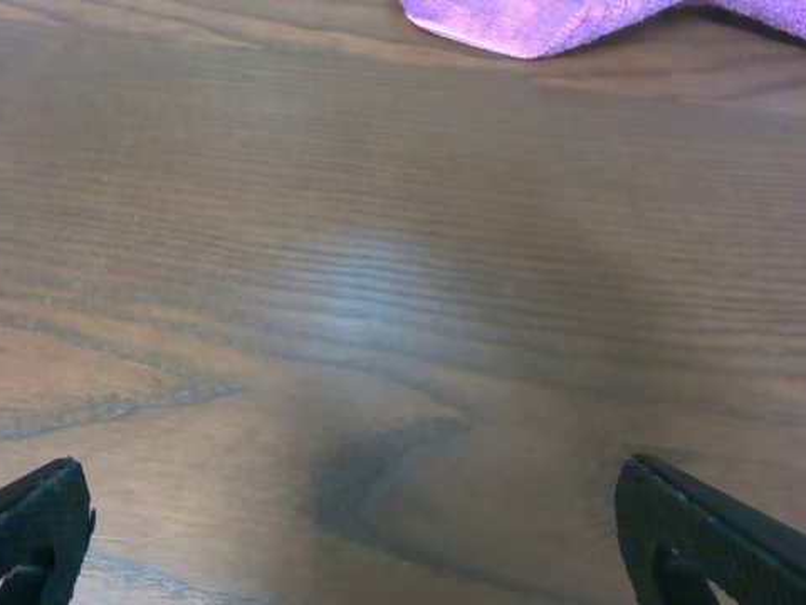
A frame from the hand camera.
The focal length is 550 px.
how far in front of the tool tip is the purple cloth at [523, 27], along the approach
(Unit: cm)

23.8 centimetres ahead.

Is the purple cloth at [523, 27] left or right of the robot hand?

Looks like right.

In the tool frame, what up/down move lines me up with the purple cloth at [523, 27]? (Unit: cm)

It's 8.3 centimetres up.

